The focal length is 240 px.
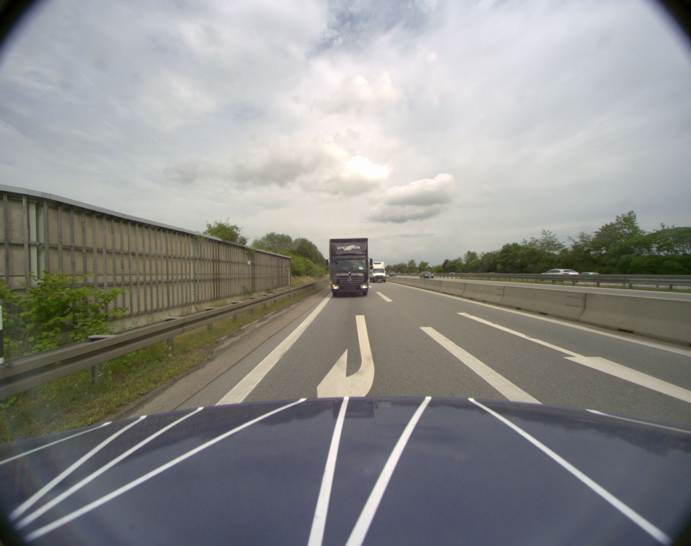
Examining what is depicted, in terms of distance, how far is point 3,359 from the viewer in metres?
3.73

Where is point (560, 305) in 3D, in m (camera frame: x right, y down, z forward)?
(6.51, 0.92, 7.40)

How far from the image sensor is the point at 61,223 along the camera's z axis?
4.67 metres

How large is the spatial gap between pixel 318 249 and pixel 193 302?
62.4 m

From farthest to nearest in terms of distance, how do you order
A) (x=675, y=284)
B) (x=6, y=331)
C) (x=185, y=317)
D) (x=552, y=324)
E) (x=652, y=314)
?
1. (x=675, y=284)
2. (x=185, y=317)
3. (x=552, y=324)
4. (x=652, y=314)
5. (x=6, y=331)

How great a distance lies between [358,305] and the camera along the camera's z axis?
12.1 metres

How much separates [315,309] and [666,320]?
10.0 metres

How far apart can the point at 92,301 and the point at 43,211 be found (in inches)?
70.7

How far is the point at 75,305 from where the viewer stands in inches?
174

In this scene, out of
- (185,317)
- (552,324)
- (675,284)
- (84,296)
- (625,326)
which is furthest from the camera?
(675,284)

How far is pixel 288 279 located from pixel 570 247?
6624 cm

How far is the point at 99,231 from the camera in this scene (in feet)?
17.4

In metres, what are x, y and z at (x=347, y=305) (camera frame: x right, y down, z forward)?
(0.02, 1.49, 11.97)

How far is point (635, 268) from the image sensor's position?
37.1 metres

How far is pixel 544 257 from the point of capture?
5912 centimetres

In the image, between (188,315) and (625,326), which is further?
(188,315)

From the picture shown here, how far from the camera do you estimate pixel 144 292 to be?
256 inches

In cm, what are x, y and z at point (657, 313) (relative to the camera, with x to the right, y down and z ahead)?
(645, 78, 505)

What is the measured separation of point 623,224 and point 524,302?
55.9 meters

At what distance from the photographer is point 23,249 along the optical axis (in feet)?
13.6

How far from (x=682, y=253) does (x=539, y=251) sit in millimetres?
26750

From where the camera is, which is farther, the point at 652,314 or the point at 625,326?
the point at 625,326
